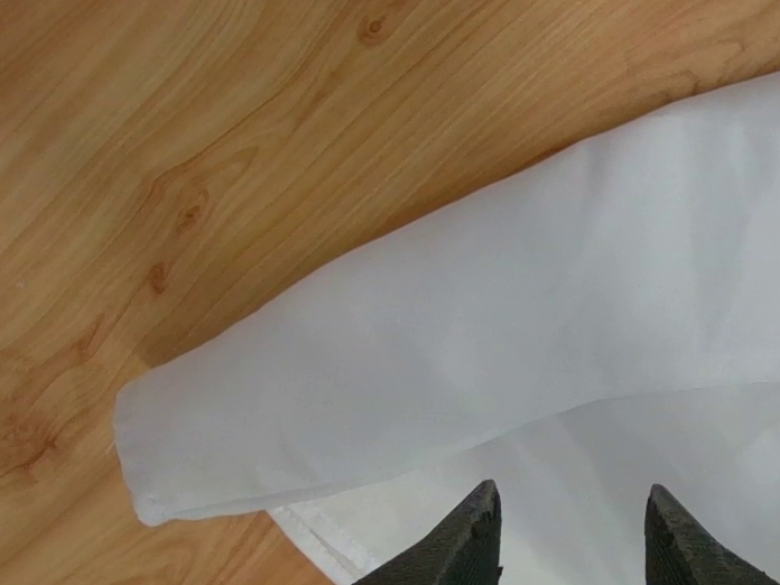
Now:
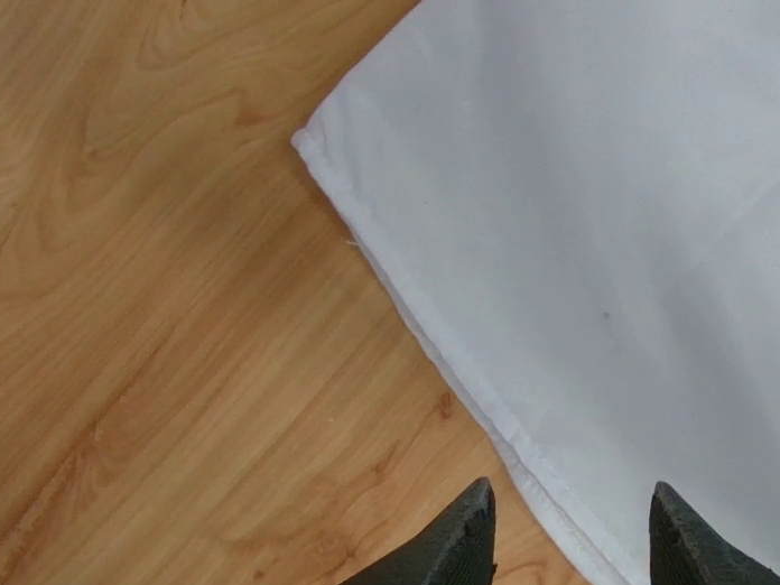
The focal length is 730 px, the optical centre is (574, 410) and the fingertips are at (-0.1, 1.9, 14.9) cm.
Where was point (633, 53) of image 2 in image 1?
out of view
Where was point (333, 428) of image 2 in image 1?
[23, 295]
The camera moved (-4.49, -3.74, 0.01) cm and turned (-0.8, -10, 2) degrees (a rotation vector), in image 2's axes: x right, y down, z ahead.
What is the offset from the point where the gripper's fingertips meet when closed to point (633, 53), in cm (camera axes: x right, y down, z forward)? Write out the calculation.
Same point in image 1: out of view, so can't triangulate
Depth ≈ 19.9 cm
Right of the camera = (x - centre x) · depth / focal length = (633 - 574) · 19.9 / 730 = 1.6 cm
Down from the camera = (y - centre y) · depth / focal length = (53 - 410) · 19.9 / 730 = -9.7 cm
From the fingertips = (right, down, depth) - fingertips = (1.6, -9.7, 19.9) - (-0.1, 1.9, 14.9) = (1.7, -11.6, 5.0) cm
Between the fingers? no
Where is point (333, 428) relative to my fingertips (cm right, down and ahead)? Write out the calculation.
Same point in image 1: (23, 295)
Lens distortion: small
With the camera's turn undone = (23, 295) rotated by (0.8, 10, -2) degrees = (197, 312)
Shift in x = 197 - 333 = -136 px
Pixels from centre = 197 - 574 = -377 px
Depth = (focal length · move right - pixels from centre · move ahead) / shift = (730 · (-4.49) - (-377) · 0.01) / (-136) = (-3277.7 - (-3.77)) / (-136) = -3273.93 / (-136) = 24.1 cm
Right of the camera = (x - centre x) · depth / focal length = (333 - 574) · 24.1 / 730 = -8.0 cm
Down from the camera = (y - centre y) · depth / focal length = (428 - 410) · 24.1 / 730 = 0.6 cm
From the fingertips = (right, down, depth) - fingertips = (-8.0, 0.6, 24.1) - (-0.1, 1.9, 14.9) = (-7.9, -1.3, 9.2) cm
Between the fingers? no
